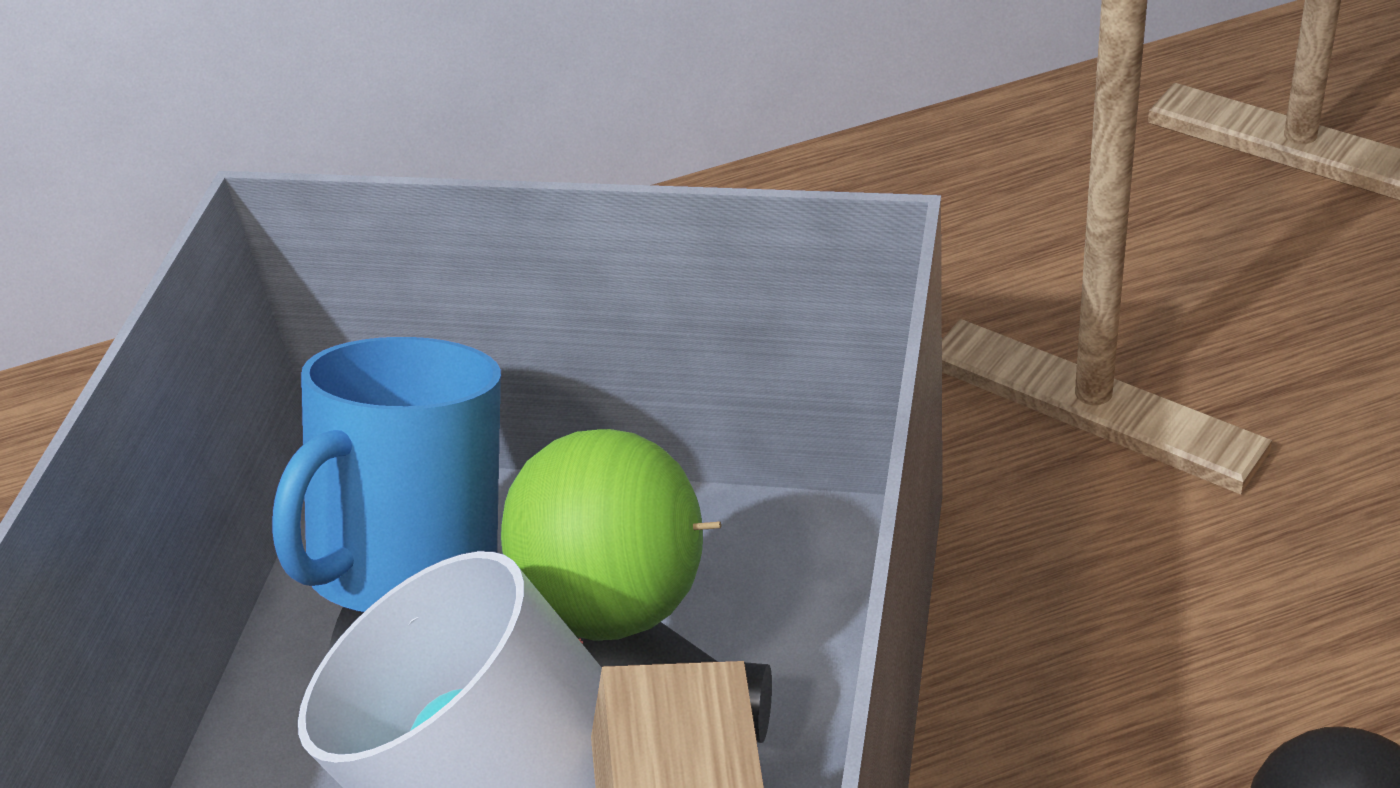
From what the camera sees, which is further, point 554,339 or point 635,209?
point 554,339

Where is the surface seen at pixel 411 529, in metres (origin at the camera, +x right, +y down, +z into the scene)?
(-0.110, 0.051, 0.664)

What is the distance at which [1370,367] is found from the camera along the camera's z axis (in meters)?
0.819

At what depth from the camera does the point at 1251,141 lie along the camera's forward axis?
93.5cm

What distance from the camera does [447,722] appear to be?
1.750 ft

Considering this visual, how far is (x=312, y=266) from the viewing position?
29.67 inches

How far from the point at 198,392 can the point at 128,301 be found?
22.6 cm

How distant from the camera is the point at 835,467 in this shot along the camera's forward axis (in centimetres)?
78.1

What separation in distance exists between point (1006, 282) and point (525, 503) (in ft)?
1.157

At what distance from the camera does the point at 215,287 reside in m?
0.724

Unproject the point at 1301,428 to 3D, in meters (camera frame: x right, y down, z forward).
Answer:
(0.274, 0.016, 0.796)

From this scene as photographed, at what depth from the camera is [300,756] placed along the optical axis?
0.716 metres

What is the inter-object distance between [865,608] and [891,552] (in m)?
0.199

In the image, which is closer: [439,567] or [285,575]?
[439,567]

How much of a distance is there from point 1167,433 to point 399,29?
1.369 feet

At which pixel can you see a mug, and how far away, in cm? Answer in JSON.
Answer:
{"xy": [390, 466], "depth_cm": 65.3}

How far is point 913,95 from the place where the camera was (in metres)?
0.997

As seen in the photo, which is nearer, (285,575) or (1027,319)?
(285,575)
